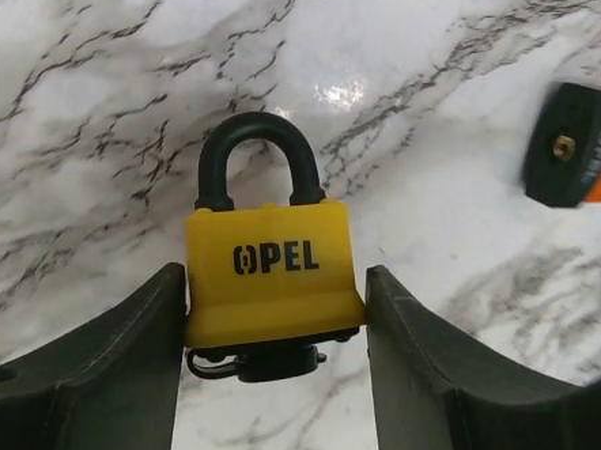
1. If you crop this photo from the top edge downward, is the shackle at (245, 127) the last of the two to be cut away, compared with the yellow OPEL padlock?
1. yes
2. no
2
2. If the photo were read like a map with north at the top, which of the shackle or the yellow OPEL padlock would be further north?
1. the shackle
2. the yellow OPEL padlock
1
